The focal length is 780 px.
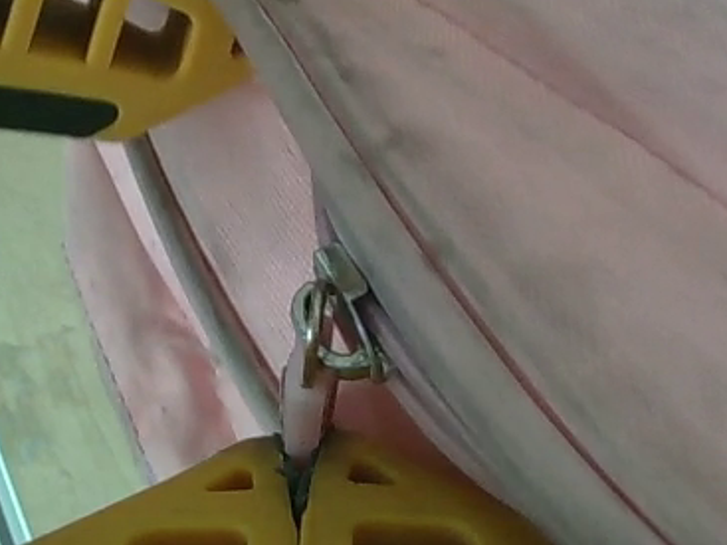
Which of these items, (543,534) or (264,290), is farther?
(264,290)

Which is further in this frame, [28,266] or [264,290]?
[28,266]

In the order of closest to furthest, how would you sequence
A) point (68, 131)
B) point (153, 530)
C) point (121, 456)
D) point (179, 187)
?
point (153, 530) < point (68, 131) < point (179, 187) < point (121, 456)

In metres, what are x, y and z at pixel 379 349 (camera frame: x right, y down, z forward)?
(0.002, 0.008, 0.087)

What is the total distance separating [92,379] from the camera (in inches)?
10.43

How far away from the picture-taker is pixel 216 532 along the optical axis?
7.3cm

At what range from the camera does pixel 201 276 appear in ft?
0.401

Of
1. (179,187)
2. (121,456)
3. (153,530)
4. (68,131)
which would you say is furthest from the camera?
(121,456)

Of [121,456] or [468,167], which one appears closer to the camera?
[468,167]

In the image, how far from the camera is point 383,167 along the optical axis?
9.1 cm

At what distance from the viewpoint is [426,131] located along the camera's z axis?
0.305 feet

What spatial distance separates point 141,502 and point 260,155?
0.057 m

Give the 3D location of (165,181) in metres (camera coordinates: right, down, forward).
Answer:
(-0.033, -0.015, 0.126)

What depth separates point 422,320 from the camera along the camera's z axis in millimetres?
83

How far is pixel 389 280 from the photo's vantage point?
85 millimetres

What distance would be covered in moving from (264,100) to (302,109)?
0.075 feet

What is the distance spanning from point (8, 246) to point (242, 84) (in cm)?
21.0

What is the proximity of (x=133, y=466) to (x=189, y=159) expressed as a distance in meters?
0.159

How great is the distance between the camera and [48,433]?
0.274 m

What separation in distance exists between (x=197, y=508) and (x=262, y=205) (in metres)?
0.053

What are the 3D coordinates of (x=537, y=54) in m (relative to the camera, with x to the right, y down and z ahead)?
(0.022, -0.028, 0.098)

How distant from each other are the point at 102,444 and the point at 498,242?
212 millimetres

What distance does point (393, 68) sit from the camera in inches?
3.87
